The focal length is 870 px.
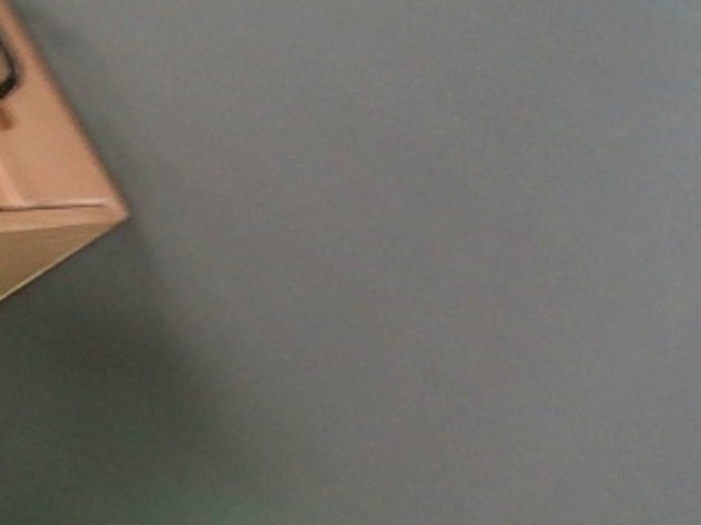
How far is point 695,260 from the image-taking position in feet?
2.19

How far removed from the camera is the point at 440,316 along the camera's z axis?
708 mm

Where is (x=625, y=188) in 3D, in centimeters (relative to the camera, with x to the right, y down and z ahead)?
(21.0, -5.7, 67.1)

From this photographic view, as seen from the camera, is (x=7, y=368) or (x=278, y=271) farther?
(x=7, y=368)

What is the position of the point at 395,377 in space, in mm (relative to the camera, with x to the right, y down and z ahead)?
(37, 96, 720)

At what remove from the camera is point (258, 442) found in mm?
748

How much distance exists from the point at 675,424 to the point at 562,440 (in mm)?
88

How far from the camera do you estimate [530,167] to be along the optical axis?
2.239 ft

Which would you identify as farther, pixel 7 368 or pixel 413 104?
pixel 7 368

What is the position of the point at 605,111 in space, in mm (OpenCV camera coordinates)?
(193, -114, 668)

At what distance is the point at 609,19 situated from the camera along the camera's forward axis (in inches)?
26.01

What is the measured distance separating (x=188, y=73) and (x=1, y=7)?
168 mm

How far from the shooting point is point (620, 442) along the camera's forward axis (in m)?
0.69

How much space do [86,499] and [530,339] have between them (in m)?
0.43

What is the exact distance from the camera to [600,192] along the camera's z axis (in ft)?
2.22

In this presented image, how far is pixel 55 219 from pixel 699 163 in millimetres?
480

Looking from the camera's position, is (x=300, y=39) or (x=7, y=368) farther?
(x=7, y=368)

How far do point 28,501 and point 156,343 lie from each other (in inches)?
8.09

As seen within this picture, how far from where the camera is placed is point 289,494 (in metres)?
0.75

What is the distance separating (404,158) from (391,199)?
1.34 inches

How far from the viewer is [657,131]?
0.66 m
